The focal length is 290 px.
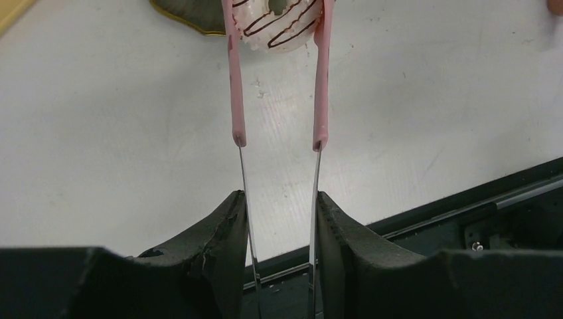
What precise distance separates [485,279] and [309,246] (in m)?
0.338

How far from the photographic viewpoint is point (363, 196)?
1.172 ft

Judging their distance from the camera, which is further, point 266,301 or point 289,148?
point 266,301

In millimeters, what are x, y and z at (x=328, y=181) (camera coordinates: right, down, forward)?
(51, 22, 344)

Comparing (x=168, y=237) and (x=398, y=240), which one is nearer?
(x=168, y=237)

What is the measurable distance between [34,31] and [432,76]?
1.371 feet

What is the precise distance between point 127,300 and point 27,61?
1.094ft

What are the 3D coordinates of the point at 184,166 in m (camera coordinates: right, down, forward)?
(-0.109, 0.004, 0.309)

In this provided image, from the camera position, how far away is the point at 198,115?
302 mm

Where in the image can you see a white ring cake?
(279,27)

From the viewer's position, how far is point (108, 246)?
0.310m

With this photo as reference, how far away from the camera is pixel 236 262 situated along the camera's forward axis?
4.06 inches

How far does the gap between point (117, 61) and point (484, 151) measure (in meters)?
0.450

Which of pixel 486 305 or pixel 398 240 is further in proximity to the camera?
pixel 398 240

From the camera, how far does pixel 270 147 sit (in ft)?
1.061

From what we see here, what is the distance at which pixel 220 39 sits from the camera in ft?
0.962

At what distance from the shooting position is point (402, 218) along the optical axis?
0.375 meters

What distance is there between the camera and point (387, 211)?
36.8cm
